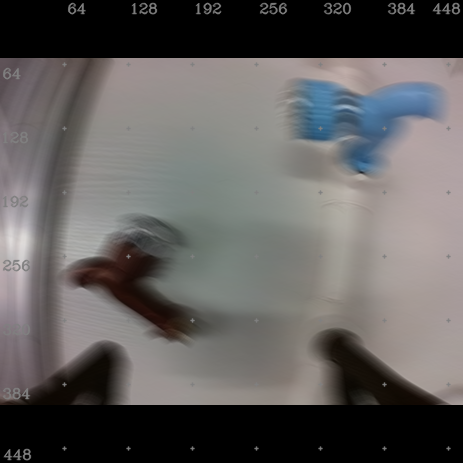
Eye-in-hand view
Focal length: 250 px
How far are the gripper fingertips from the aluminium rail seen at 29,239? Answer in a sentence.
The gap between the jaw tips and the aluminium rail seen at 29,239 is about 20.5 centimeters.
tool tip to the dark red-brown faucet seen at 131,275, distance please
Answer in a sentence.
The gap between the jaw tips and the dark red-brown faucet seen at 131,275 is about 11.1 centimeters.
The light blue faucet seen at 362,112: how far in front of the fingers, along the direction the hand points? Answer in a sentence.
Depth-wise, along the approach, the light blue faucet seen at 362,112 lies in front of the fingers by 6.6 centimeters.
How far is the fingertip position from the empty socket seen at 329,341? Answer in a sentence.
The gap from the gripper tips to the empty socket seen at 329,341 is around 10.8 centimeters.
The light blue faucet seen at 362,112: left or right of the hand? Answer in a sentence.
Relative to the end effector, the light blue faucet seen at 362,112 falls on the right.
